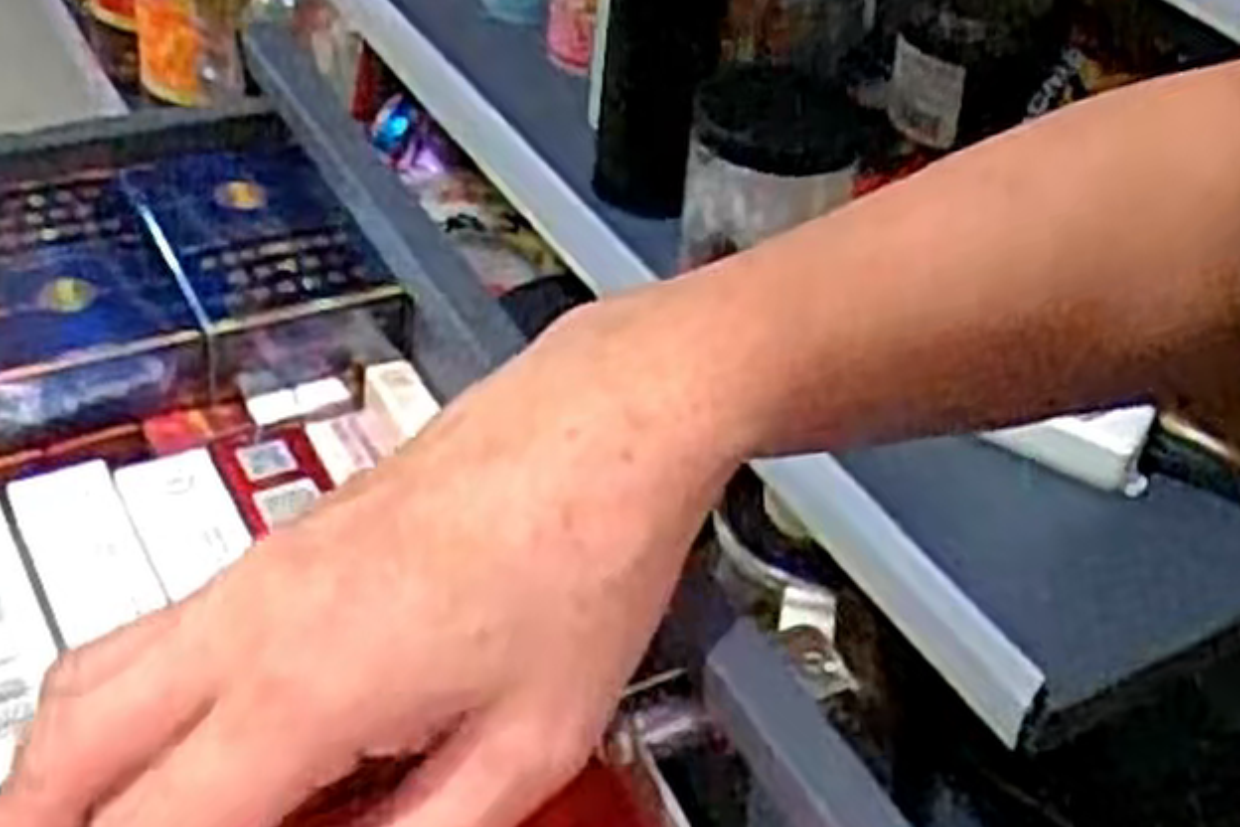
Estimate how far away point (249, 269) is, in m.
0.43
